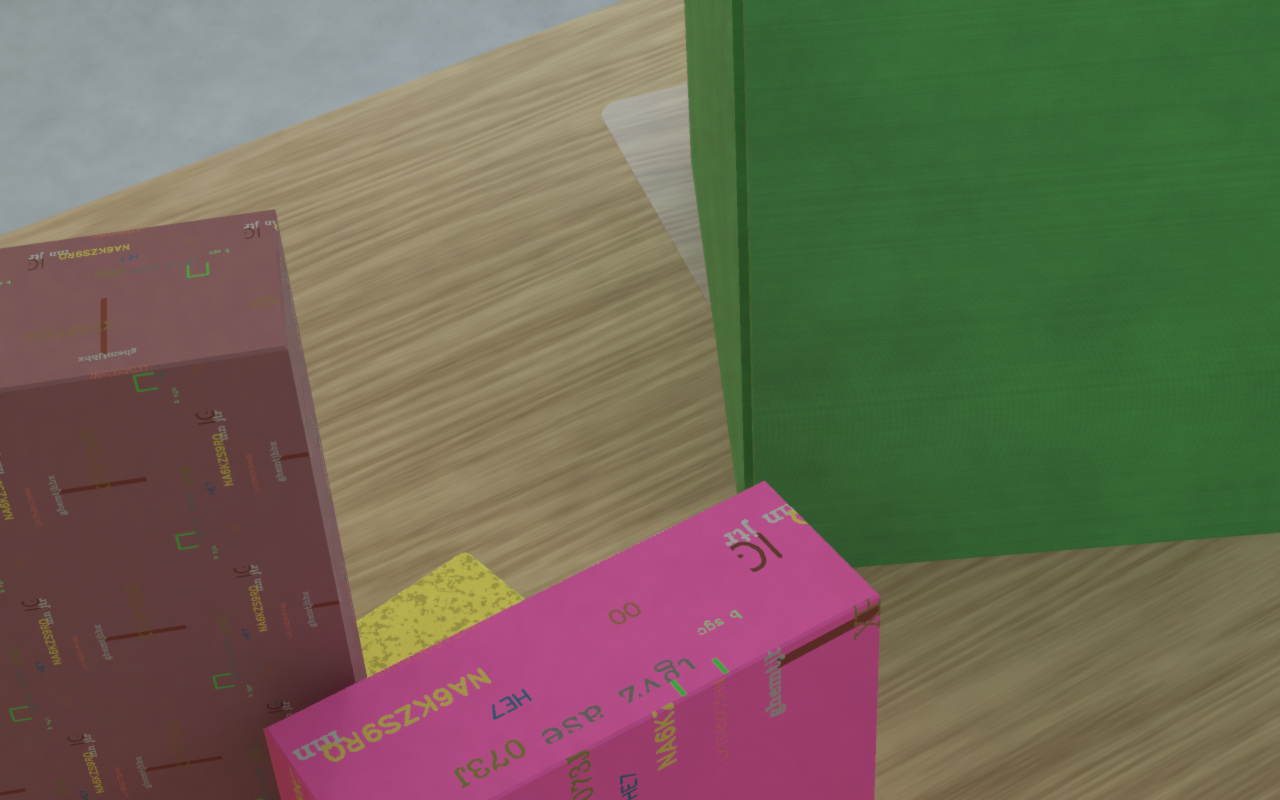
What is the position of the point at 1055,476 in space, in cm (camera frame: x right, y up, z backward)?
(16.0, -2.9, -88.1)

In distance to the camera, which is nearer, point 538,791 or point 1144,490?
point 538,791

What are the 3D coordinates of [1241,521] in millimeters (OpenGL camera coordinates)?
(238, -48, -905)

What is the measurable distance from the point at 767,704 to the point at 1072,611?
28.7cm

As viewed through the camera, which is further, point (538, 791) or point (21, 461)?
point (538, 791)

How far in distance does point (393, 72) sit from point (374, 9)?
0.122m

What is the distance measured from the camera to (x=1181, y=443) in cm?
87.4

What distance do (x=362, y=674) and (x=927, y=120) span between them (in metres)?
0.263

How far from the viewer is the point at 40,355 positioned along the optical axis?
54.9 cm

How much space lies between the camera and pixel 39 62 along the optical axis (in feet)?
7.759

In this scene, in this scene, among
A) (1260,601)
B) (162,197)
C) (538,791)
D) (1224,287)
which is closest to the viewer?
(538,791)

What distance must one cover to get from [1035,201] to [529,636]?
26.9 centimetres

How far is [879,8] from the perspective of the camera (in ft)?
2.407

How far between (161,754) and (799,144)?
0.293 metres

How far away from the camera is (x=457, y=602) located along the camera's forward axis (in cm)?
86.4

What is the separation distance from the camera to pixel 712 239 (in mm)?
972

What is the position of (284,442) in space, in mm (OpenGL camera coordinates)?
(-88, -11, -567)

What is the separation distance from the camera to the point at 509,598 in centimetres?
86.4

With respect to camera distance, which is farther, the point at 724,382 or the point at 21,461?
the point at 724,382

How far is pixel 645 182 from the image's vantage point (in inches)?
43.37

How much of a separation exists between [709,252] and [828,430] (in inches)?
6.78

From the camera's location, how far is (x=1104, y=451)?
87.4 cm

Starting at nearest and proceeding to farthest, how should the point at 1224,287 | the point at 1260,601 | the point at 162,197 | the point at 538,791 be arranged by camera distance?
1. the point at 538,791
2. the point at 1224,287
3. the point at 1260,601
4. the point at 162,197
